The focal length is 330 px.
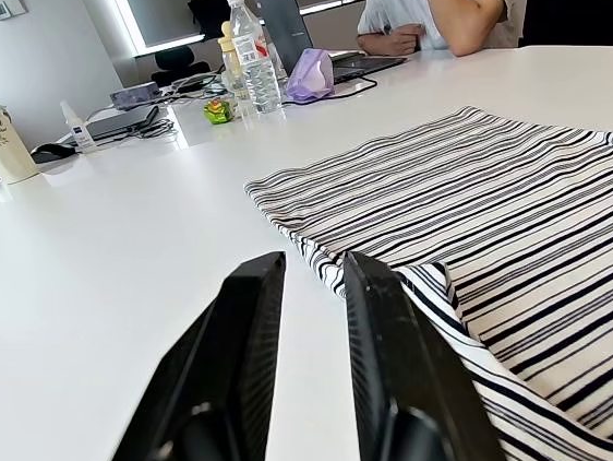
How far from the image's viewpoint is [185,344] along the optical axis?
6.4 centimetres

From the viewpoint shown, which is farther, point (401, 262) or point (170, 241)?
point (170, 241)

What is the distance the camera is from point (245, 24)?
681 millimetres

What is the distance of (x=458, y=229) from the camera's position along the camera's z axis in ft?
0.79

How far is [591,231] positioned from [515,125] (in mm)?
216

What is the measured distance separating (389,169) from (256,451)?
1.073 feet

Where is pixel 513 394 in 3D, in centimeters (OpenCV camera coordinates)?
(8.1, 6.4, 12.3)

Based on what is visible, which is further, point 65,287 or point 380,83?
point 380,83

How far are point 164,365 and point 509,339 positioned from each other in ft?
0.53

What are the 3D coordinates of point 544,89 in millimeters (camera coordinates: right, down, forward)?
(345, -204, 471)

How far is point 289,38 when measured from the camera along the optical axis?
0.92 m

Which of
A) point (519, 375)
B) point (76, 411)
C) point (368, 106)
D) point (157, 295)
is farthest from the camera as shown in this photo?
point (368, 106)

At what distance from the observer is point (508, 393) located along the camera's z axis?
12.3cm

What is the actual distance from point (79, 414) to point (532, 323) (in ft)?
0.81

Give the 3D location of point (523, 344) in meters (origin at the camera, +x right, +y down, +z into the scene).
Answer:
(0.105, 0.055, 0.153)

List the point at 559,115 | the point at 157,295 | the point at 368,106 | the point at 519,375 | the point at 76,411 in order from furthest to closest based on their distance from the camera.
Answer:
the point at 368,106 → the point at 559,115 → the point at 157,295 → the point at 76,411 → the point at 519,375

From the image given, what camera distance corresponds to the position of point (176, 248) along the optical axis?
320 millimetres

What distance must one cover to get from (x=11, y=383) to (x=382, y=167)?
35.4cm

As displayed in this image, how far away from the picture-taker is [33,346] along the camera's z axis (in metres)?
0.24

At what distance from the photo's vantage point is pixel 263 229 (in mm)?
310

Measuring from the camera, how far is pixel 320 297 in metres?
0.22

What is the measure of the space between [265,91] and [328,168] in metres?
0.43

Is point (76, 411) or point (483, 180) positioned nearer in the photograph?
point (76, 411)
